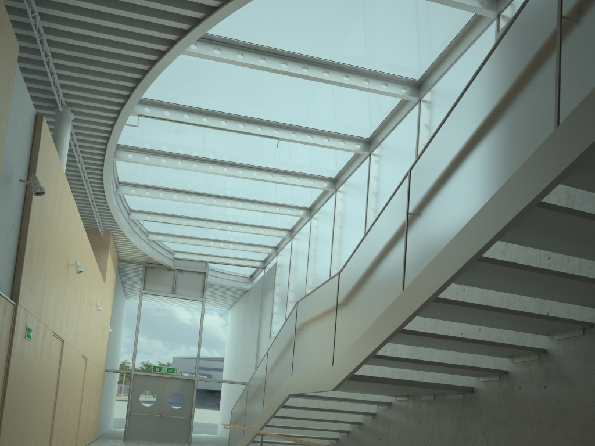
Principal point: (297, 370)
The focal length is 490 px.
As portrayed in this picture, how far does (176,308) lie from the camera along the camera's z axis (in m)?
16.1

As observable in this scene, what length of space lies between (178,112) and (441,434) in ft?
21.2

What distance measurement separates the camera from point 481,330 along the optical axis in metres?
5.27

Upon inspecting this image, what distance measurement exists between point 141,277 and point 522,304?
44.0 feet

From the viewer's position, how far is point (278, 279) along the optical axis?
14.9 m

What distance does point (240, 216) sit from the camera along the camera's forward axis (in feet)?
41.9

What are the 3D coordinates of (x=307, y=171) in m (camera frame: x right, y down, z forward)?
(0.20, -4.09, 10.10)

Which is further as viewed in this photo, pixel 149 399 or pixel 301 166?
pixel 149 399

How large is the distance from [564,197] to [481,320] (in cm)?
146

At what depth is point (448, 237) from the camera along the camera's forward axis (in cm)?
323

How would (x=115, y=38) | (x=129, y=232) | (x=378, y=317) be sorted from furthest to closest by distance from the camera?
(x=129, y=232) → (x=115, y=38) → (x=378, y=317)

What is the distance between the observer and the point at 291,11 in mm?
5882

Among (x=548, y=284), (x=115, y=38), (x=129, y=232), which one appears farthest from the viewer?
(x=129, y=232)

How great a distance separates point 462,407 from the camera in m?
5.44

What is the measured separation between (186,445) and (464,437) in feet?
37.9

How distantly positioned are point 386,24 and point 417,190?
3.73m

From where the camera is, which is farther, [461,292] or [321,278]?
[321,278]

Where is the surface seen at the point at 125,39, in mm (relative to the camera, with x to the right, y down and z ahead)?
(-1985, -3827, 5706)

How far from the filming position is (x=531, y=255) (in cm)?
466

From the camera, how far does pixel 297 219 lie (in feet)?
42.5

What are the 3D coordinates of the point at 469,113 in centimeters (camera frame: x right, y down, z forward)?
(110, -164, 315)

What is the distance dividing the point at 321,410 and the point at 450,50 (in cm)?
514

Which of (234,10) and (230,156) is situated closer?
(234,10)
